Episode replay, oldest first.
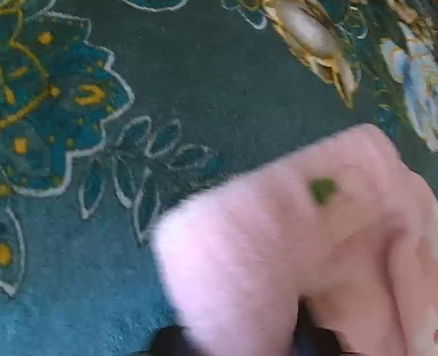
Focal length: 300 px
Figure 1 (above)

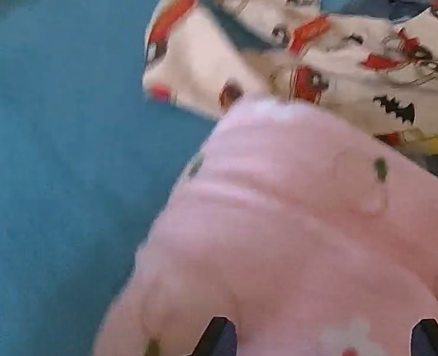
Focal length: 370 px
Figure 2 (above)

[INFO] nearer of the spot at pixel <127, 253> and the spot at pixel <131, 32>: spot at pixel <127, 253>
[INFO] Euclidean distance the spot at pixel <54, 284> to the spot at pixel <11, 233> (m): 0.046
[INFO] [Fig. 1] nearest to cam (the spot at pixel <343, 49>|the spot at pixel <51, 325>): spot at pixel <51, 325>
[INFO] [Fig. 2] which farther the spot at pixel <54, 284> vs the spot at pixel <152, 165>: spot at pixel <152, 165>
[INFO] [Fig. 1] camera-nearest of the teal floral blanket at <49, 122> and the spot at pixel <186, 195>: teal floral blanket at <49, 122>
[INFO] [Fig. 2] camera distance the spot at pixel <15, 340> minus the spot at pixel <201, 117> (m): -0.105
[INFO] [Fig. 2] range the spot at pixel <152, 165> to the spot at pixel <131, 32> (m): 0.144
